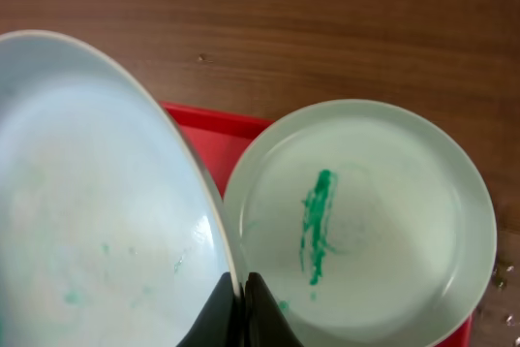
what sideways move puts the gripper in line with the held plate seen at (79, 221)? Measure in inches. Answer in a sentence. -> That's 2.8 inches left.
Is the held plate seen at (79, 221) still farther away than 4 inches along the line the tool tip is pointing? Yes or no? -> No
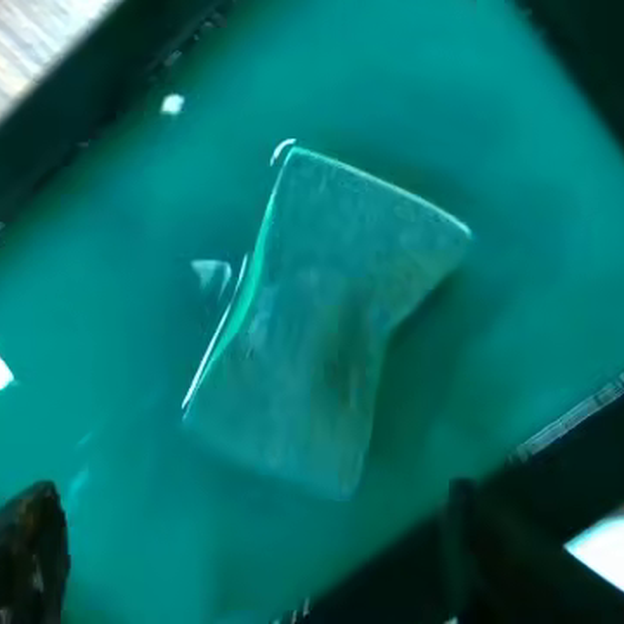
what sideways move puts the gripper in line with the sponge seen at (326, 330)? Measure in inches. Answer in a sentence. -> That's 0.8 inches right.
Is the sponge seen at (326, 330) still farther away than 1.7 inches along the line the tool tip is pointing? Yes or no? -> Yes
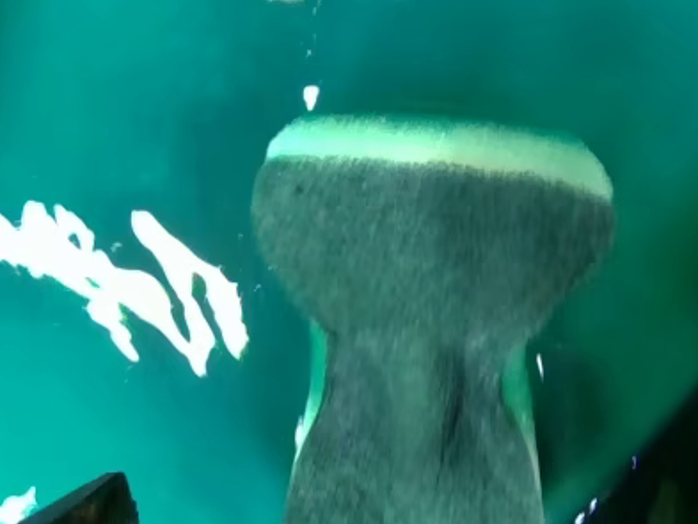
what sideways move puts the gripper in line with the dark green tray seen at (39, 405)? Measure in inches. Answer in a sentence. -> That's 3.4 inches left.
Is the dark green tray seen at (39, 405) still farther away than 0.78 inches along the line the tool tip is pointing? Yes or no? -> Yes
